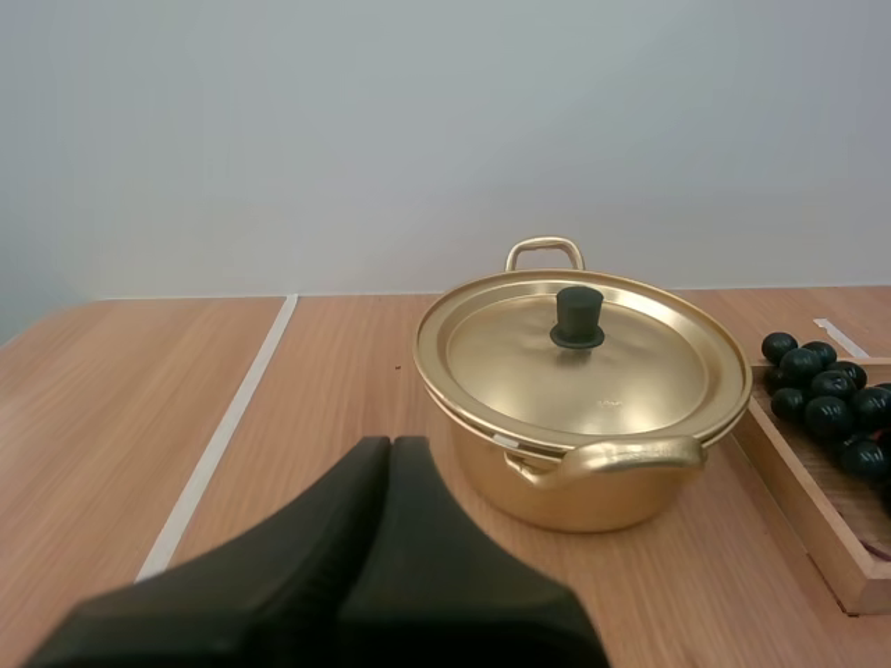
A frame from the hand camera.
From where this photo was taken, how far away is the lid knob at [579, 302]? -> I'd estimate 26.9 centimetres.
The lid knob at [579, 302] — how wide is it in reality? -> Approximately 2.1 centimetres.
